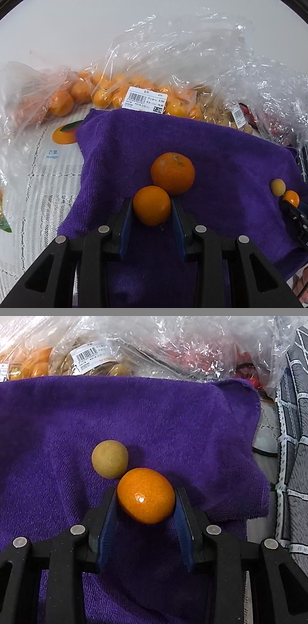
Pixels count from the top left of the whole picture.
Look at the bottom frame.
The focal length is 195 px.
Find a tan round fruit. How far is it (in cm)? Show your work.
Location: (109, 459)
Edges: (109, 439), (109, 479)
Size in the image = 479 - 439 = 40 px
True size ~ 2.7 cm
Depth = focal length * true size / size in the image = 195 * 2.7 / 40 = 13.2 cm
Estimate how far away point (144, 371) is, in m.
0.192
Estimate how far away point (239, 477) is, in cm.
9.6
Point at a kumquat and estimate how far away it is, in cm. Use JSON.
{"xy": [145, 496], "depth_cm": 10.3}
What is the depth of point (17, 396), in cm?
18.0
